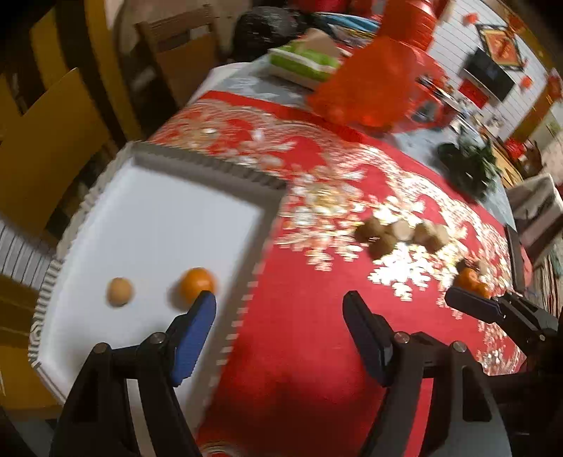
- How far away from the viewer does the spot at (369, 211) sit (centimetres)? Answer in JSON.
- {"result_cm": 25.0}
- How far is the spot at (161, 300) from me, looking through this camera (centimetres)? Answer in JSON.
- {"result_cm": 17.8}
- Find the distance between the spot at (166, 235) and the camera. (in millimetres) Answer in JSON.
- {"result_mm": 205}
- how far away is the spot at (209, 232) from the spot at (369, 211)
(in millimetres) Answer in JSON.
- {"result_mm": 189}
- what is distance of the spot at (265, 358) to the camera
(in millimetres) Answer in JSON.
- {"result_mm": 171}
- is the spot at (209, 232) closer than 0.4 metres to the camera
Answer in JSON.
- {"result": true}
